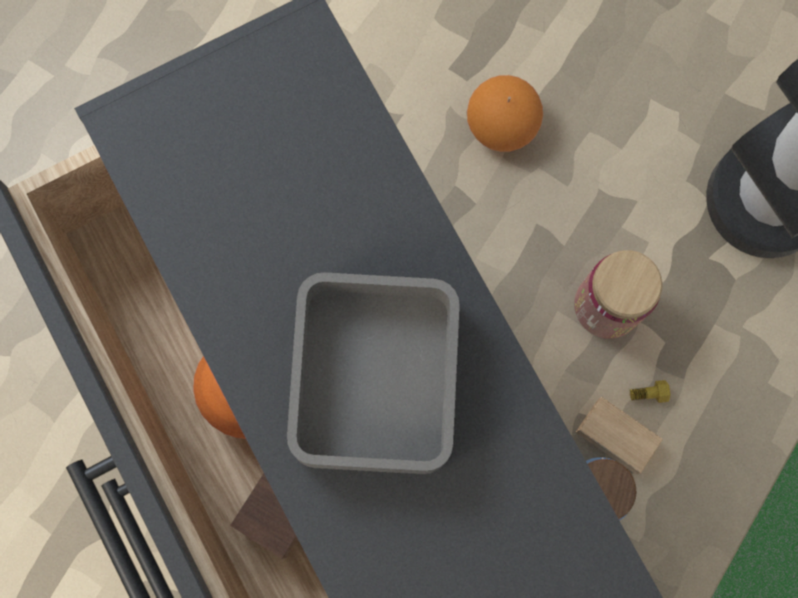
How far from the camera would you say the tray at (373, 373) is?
Roughly 69.4 centimeters.
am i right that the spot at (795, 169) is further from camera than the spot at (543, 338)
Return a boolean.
False
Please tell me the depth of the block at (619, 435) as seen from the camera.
About 120.8 centimeters.
